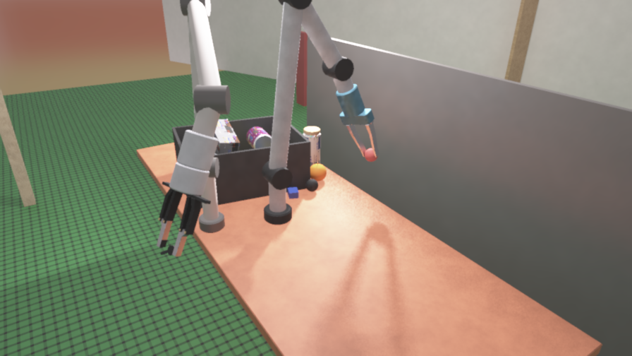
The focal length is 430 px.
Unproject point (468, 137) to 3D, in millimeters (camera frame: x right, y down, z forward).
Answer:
(483, -129, 1361)

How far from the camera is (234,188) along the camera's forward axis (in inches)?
53.36

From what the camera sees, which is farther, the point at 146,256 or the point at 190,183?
the point at 146,256

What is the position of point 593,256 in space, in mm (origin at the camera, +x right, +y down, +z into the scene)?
(722, 203, 1114)

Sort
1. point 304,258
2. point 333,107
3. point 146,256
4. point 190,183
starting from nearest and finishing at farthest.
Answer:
point 190,183 < point 304,258 < point 333,107 < point 146,256

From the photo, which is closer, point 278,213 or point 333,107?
point 278,213

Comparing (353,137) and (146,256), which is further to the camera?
(146,256)

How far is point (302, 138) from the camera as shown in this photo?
4.717 feet

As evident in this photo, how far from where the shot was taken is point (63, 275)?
201.5cm

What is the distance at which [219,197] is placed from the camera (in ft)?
4.422

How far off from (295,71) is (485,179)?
69.0 centimetres

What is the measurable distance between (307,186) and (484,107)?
0.604 metres

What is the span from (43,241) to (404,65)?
2030mm

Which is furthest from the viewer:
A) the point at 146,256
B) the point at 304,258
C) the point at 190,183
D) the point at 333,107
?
the point at 146,256

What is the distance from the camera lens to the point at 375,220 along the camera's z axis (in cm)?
129.4

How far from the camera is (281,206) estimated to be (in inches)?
49.34

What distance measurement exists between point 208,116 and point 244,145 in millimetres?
809

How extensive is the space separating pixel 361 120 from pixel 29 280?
1739 mm

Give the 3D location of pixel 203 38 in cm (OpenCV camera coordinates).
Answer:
(-24.2, -30.0, 92.2)

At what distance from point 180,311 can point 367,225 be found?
1.008 metres

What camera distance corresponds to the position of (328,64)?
1195mm

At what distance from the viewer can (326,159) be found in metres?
2.100

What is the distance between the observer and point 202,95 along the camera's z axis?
81.0 centimetres
